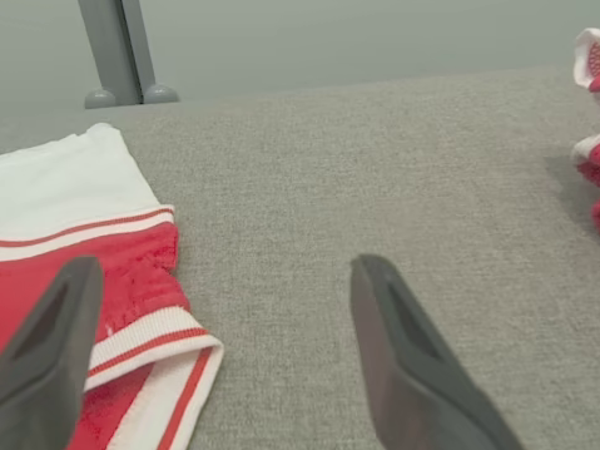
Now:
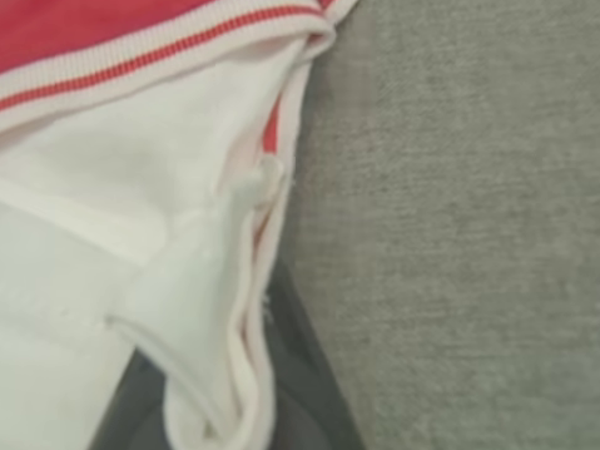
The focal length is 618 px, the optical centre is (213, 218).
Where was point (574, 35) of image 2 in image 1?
hidden
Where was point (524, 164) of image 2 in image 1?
out of view
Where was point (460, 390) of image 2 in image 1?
out of view
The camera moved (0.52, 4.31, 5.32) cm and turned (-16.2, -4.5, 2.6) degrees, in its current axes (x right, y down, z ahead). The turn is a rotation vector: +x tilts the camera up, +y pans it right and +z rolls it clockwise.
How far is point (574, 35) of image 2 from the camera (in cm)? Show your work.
Match in image 1: hidden, so can't triangulate
Depth by eye ~ 11.6 cm
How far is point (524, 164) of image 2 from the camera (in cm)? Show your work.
Match in image 1: out of view, so can't triangulate
Depth by eye ~ 10.2 cm
